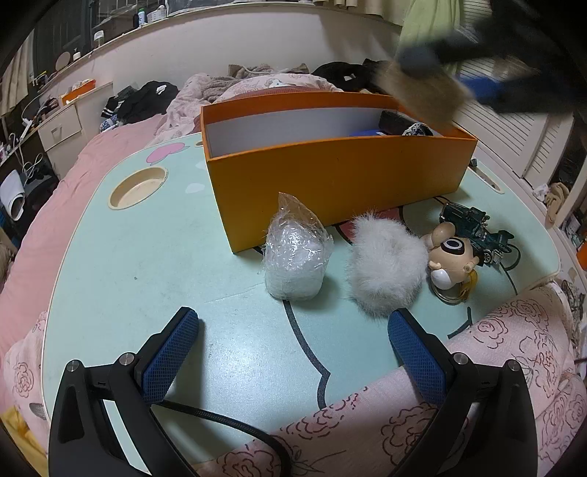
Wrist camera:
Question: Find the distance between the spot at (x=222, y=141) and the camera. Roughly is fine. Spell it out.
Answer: One hundred ninety-one millimetres.

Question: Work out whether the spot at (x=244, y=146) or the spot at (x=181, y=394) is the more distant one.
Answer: The spot at (x=244, y=146).

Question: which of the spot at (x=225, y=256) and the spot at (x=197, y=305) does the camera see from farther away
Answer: The spot at (x=225, y=256).

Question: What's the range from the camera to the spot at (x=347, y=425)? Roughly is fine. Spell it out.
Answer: Seventy-one millimetres.

